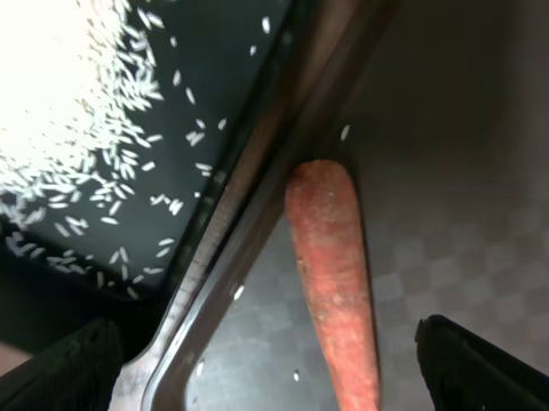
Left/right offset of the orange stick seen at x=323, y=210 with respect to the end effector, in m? right: 0.021
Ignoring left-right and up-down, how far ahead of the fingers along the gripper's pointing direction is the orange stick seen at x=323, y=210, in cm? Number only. 4.5
